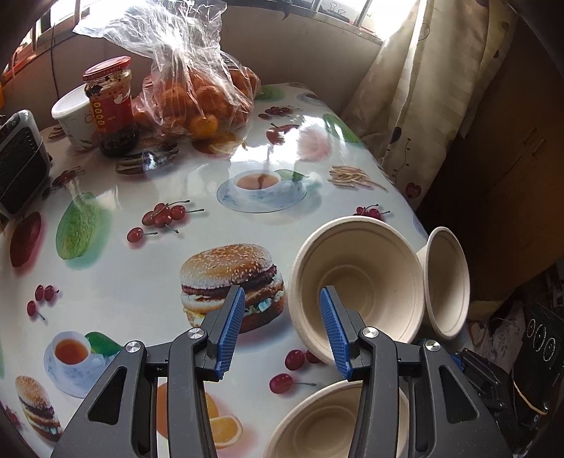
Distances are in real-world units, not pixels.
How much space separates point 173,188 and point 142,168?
0.06 meters

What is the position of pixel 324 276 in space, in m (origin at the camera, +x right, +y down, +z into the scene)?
(0.042, 0.038, 0.205)

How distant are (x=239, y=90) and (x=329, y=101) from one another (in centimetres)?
39.1

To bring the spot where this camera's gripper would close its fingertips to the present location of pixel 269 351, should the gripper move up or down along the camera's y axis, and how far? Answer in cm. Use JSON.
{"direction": "down", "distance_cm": 6.3}

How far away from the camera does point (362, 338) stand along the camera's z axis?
72mm

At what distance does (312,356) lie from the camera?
6.77 inches

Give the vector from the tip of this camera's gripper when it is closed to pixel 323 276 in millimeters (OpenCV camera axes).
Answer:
(42, 3, 73)

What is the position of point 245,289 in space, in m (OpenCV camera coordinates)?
(-0.031, 0.047, 0.190)

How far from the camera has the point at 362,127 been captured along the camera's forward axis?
0.57m

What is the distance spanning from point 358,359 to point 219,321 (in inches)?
2.32

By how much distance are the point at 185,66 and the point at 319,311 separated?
1.130ft

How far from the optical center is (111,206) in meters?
0.19

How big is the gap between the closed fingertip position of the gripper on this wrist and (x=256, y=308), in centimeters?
6.4

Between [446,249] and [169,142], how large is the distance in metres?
0.40

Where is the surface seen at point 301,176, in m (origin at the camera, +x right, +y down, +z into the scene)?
(0.027, -0.080, 0.278)

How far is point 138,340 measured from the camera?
142 millimetres

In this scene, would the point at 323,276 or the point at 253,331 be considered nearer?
the point at 253,331

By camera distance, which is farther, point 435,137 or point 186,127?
point 435,137

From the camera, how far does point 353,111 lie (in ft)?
1.82

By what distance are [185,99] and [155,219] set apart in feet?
0.54

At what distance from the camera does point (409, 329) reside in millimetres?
156

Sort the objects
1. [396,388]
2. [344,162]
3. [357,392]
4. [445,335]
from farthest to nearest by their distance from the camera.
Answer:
[344,162], [445,335], [357,392], [396,388]

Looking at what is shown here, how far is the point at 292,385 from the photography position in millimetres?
155

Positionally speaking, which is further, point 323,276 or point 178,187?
point 178,187

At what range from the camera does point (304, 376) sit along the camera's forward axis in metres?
0.16

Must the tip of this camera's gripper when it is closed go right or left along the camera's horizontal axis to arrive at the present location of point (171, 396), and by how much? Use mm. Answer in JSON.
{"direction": "left", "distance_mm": 31}

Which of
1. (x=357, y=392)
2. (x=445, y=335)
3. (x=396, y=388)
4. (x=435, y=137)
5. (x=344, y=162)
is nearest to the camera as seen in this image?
(x=396, y=388)
